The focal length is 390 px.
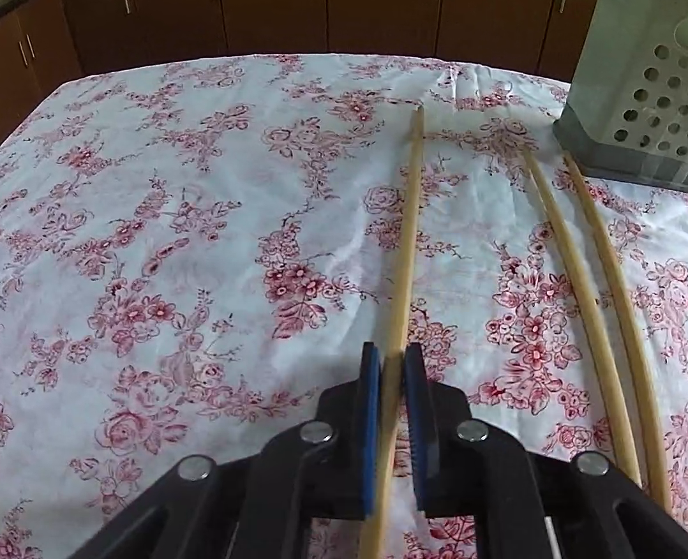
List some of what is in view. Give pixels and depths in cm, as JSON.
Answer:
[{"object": "round table", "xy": [134, 227], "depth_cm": 17.1}, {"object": "pale green perforated utensil holder", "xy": [671, 99], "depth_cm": 13.8}, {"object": "long bamboo chopstick", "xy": [407, 241], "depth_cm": 15.8}]

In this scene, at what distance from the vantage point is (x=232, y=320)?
141mm

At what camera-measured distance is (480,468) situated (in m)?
0.065

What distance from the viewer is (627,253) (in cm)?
15.5

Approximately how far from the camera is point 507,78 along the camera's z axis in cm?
26.0

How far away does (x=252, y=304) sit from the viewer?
145mm

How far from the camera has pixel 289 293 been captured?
5.82 inches

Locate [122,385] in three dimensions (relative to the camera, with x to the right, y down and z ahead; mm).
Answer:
(-83, 39, 125)

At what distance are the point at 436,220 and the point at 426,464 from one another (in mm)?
120

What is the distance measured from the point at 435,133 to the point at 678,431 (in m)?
0.198

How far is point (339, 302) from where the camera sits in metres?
0.145

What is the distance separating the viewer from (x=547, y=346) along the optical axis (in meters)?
0.130

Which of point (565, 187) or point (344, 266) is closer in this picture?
point (344, 266)

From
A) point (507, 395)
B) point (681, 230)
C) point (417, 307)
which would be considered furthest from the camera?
point (681, 230)

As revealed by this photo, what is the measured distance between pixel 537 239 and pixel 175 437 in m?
0.167

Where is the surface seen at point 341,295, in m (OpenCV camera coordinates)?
(-0.001, 0.006, 0.147)

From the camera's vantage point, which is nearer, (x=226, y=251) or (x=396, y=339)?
(x=396, y=339)

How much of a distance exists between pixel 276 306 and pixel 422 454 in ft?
0.283
